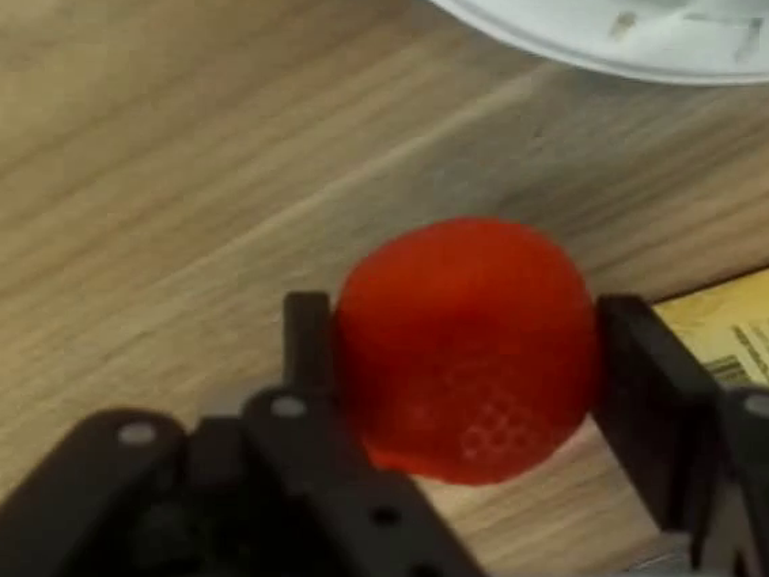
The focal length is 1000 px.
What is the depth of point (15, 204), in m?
0.227
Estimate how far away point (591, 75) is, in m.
0.218
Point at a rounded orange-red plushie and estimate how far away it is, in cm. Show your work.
Location: (466, 352)
Opposite edges: (466, 217), (466, 485)
Span in the image = 485 - 217 = 268 px
Actual span ≈ 4.3 cm
Distance from the camera = focal length × actual span / span in the image = 1000 × 4.3 / 268 = 16.0 cm
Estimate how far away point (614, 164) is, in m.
0.231
